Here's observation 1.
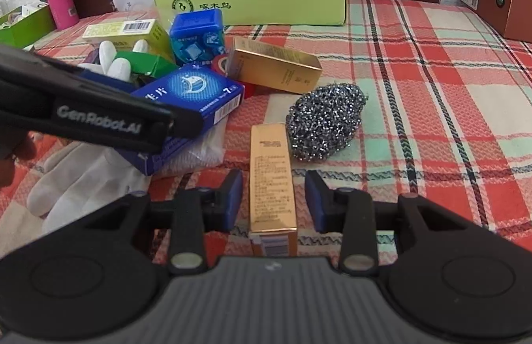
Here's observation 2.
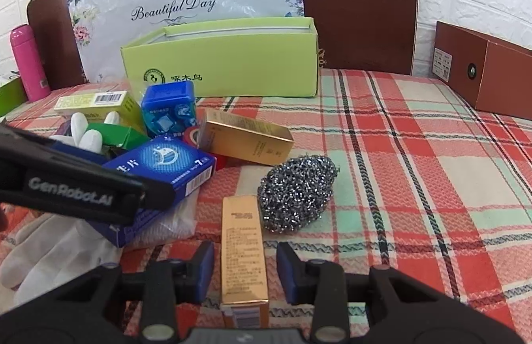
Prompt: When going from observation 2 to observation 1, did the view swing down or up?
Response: Down

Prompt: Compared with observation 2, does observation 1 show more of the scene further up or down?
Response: Down

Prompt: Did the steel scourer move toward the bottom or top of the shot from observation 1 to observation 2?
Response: Bottom

